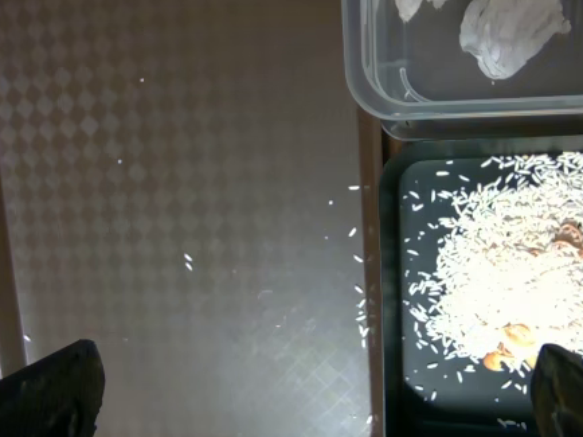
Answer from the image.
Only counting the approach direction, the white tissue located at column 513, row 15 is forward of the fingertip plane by 6.9 inches.
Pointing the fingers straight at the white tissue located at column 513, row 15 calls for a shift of 4.0 inches to the right and 3.0 inches up.
